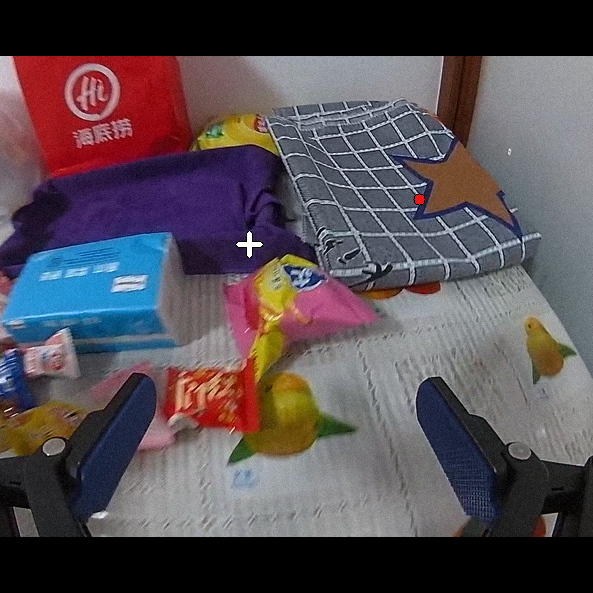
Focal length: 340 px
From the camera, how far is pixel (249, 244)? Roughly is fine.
29 cm
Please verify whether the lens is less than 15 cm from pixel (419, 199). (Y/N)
N
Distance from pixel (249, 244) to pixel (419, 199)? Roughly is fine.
21 cm
